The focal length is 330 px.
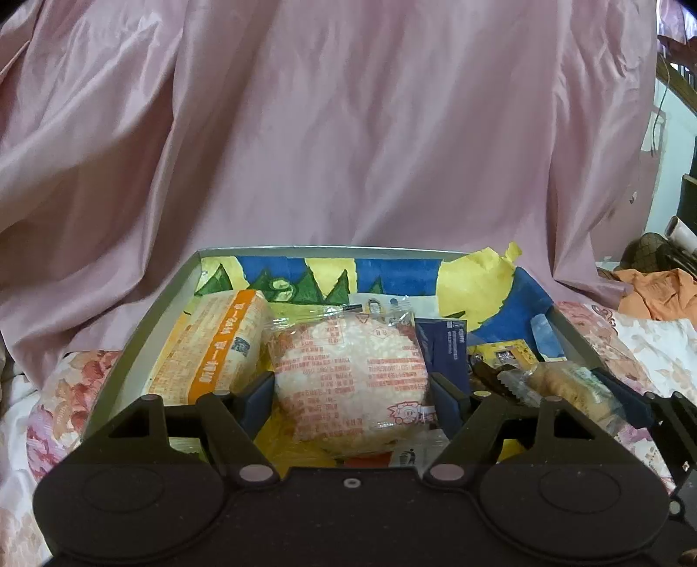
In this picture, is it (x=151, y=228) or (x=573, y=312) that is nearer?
(x=151, y=228)

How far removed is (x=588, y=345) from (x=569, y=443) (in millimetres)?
204

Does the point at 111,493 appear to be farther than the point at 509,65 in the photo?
No

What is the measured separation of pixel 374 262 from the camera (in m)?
0.351

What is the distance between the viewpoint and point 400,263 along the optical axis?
13.89 inches

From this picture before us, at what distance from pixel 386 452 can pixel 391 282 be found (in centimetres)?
23.5

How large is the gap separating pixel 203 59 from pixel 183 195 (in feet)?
0.520

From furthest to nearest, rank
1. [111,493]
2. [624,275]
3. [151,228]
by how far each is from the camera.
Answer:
[624,275]
[151,228]
[111,493]

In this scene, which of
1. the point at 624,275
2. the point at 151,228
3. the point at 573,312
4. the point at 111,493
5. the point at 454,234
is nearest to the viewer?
the point at 111,493

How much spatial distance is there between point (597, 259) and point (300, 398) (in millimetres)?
817

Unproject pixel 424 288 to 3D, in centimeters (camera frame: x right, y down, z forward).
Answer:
(7.9, -1.4, 35.0)

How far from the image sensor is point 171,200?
296 millimetres

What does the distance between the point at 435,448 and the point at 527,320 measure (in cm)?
20.3

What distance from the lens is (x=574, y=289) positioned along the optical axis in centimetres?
46.5

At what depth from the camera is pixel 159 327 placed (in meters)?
0.237

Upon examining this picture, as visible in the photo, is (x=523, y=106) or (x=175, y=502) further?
(x=523, y=106)

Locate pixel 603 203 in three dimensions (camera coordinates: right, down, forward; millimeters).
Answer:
(437, -170, 422)

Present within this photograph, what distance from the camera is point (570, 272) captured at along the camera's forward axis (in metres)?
0.490

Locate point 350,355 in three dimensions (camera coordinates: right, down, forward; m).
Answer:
(-0.001, 0.025, 0.149)

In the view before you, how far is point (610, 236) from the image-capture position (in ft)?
1.975

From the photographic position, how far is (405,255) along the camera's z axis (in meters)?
0.354

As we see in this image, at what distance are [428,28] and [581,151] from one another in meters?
0.330

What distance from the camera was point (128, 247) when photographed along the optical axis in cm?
27.1
